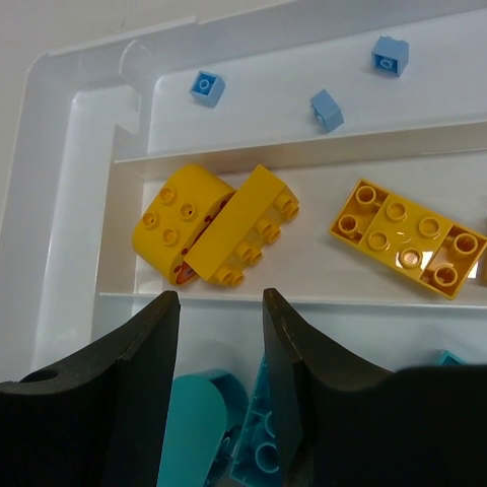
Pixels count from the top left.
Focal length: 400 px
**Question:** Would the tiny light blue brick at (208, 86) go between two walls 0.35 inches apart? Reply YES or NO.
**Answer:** NO

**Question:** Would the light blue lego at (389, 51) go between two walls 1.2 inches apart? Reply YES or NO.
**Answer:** YES

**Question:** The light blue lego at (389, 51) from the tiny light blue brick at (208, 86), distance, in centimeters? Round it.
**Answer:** roughly 11 centimeters

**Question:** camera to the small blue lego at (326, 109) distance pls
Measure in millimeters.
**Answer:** roughly 214 millimeters

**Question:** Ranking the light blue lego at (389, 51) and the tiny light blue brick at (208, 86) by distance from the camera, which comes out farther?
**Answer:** the tiny light blue brick

